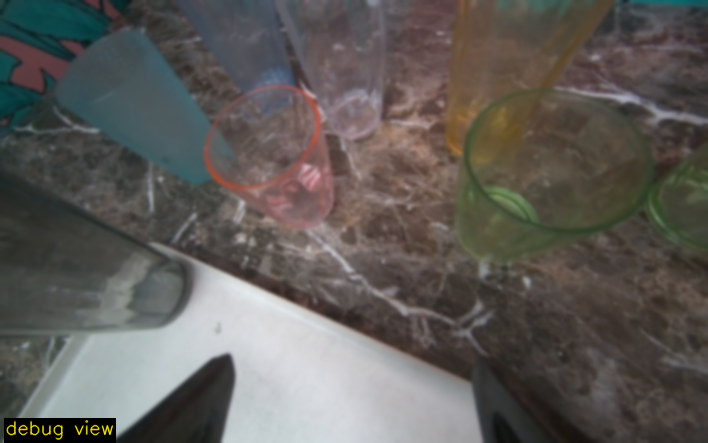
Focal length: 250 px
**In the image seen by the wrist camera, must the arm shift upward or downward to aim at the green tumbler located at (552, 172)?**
Up

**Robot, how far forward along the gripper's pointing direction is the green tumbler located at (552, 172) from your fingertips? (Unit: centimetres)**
10.8 cm

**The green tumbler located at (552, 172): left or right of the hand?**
Right

